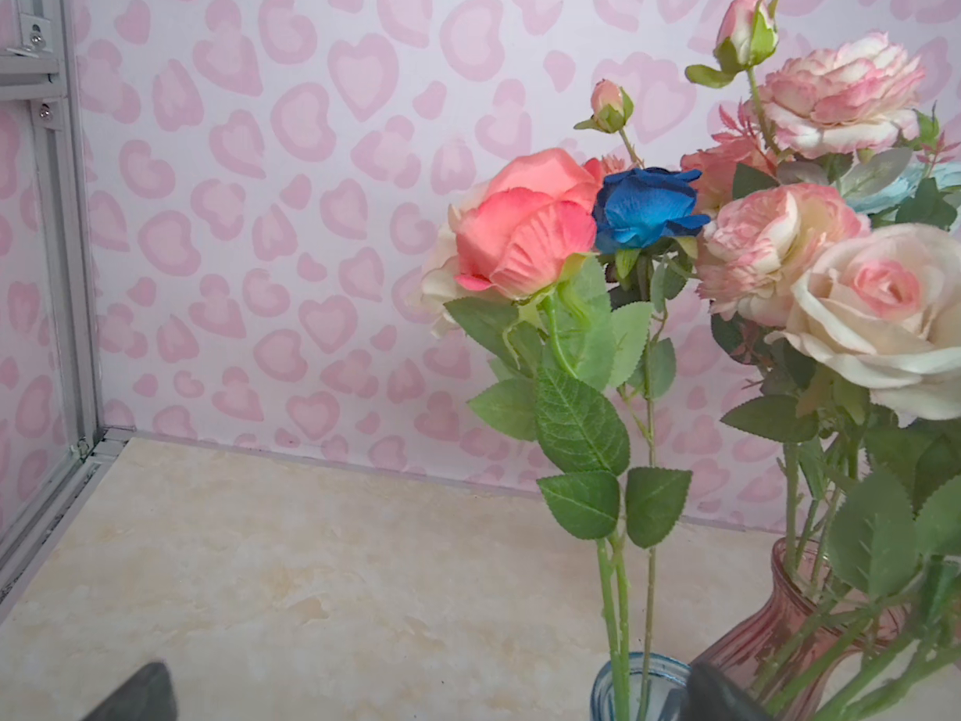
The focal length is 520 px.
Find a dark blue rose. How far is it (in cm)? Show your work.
Pixel: (648, 199)
Edge pixels: (646, 169), (653, 244)
Apparent size = sqrt((653 - 646)^2 + (244 - 169)^2) = 75 px
True size ≈ 3.7 cm
Distance from the camera = focal length * true size / apparent size = 520 * 3.7 / 75 = 25.7 cm
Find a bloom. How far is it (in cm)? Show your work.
Pixel: (892, 317)
Edge pixels: (860, 385), (958, 242)
Apparent size = sqrt((958 - 860)^2 + (385 - 242)^2) = 173 px
True size ≈ 6.9 cm
Distance from the camera = focal length * true size / apparent size = 520 * 6.9 / 173 = 20.7 cm
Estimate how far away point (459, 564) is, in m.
0.64
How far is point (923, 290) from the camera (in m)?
0.22
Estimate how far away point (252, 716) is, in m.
0.44
